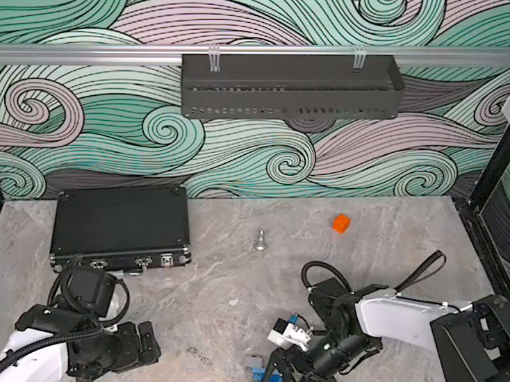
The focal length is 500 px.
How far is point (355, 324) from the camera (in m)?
0.74
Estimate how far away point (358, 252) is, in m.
1.14
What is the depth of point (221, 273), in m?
1.10
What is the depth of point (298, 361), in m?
0.82
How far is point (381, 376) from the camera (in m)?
0.95
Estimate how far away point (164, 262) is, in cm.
107.9
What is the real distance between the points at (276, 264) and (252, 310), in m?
0.13
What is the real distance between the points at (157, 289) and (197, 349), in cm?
16.8
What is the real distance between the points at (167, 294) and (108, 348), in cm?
34.8
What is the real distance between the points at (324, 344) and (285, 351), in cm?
6.6
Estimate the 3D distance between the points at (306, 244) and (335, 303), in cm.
38.6
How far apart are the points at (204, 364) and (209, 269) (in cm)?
22.6
